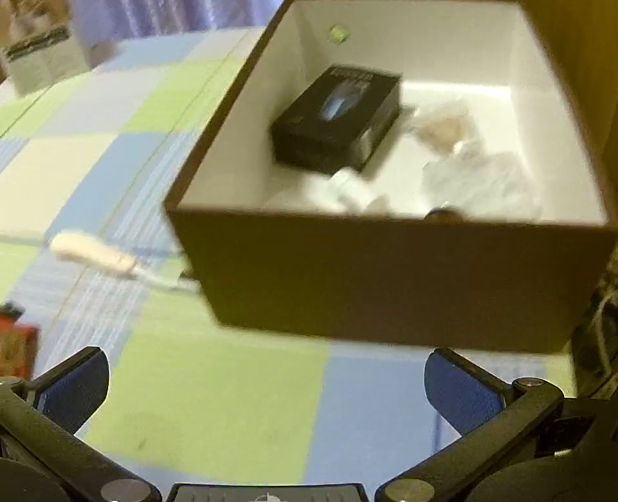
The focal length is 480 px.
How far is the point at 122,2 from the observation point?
56.50 inches

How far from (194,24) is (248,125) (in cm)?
134.9

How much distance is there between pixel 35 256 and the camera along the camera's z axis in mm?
413

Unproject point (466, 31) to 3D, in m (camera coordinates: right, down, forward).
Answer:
(0.174, -0.234, 0.467)

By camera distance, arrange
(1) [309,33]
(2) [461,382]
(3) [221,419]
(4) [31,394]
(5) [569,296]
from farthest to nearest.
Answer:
(1) [309,33]
(3) [221,419]
(5) [569,296]
(2) [461,382]
(4) [31,394]

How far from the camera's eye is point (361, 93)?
442mm

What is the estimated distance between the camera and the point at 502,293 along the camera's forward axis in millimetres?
256

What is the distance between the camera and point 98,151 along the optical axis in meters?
0.52

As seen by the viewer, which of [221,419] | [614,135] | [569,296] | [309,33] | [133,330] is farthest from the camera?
[614,135]

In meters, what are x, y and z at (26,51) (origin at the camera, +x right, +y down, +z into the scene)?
(-0.427, -0.306, 0.606)

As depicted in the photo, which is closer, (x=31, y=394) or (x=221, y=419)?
(x=31, y=394)

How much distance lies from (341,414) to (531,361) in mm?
132

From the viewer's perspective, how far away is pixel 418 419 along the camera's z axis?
281 mm

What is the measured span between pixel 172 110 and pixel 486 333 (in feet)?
1.45

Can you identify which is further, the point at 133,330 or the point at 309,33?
the point at 309,33

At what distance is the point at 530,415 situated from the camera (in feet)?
0.26

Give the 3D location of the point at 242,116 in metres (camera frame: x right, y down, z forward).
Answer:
(-0.050, -0.103, 0.358)

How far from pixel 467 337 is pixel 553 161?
0.16m

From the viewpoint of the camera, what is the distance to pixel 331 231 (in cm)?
24.3

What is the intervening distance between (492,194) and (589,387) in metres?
0.40

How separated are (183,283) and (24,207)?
24.2 cm

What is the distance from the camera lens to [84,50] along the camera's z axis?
66.1 centimetres

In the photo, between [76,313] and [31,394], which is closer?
[31,394]
